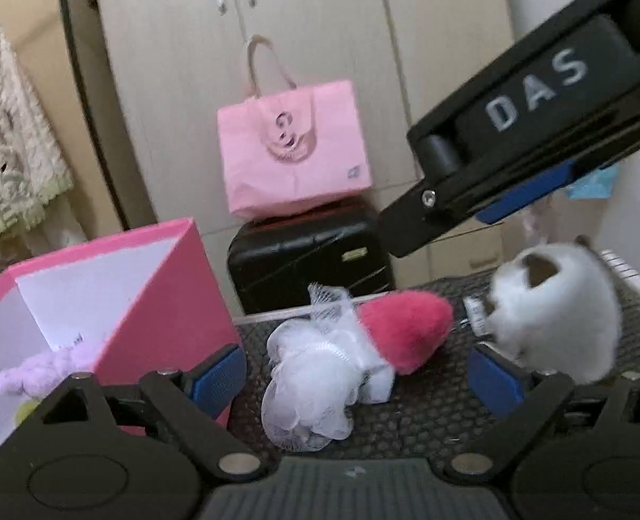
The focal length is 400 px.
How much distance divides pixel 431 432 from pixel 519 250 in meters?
1.00

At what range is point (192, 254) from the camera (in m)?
0.24

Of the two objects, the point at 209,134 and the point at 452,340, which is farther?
the point at 209,134

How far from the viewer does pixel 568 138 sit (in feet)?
0.19

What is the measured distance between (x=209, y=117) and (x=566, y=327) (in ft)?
2.99

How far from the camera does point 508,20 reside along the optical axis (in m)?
0.83

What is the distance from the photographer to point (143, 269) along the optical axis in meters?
0.27

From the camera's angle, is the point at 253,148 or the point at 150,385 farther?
the point at 253,148

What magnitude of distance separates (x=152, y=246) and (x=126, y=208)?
983 mm

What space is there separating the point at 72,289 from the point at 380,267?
26.01 inches

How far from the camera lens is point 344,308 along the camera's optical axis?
239mm

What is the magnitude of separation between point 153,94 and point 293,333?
868 millimetres

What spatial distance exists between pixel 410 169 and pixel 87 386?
100.0cm

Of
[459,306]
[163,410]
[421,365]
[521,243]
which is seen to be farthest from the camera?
[521,243]

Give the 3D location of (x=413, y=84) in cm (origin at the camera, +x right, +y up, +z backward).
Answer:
(22.9, 44.1, -90.4)

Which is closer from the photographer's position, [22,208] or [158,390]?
[158,390]

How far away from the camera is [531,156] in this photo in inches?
2.44

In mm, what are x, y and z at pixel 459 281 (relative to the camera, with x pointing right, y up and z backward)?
(113, -18, -306)

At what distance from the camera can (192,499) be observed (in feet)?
0.17

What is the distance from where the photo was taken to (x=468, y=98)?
0.06 metres

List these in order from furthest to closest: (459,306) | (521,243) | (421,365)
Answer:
(521,243) → (459,306) → (421,365)

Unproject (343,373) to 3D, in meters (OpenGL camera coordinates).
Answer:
(0.012, -0.059, -0.200)

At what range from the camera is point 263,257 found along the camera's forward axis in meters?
0.83
